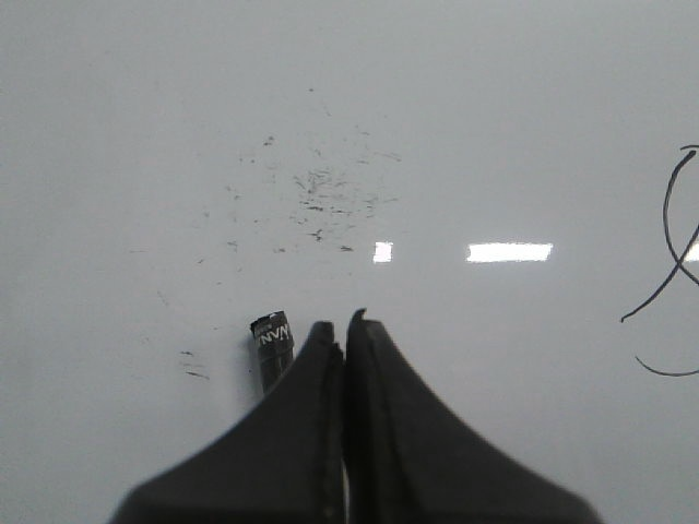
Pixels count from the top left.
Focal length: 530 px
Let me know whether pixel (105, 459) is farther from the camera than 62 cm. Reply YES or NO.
NO
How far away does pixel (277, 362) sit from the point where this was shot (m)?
0.293 m
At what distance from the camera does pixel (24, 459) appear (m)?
0.312 m
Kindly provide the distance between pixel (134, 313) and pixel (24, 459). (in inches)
4.1 in
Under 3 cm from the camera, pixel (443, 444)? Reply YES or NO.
NO
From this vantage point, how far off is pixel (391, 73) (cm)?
33.5 cm
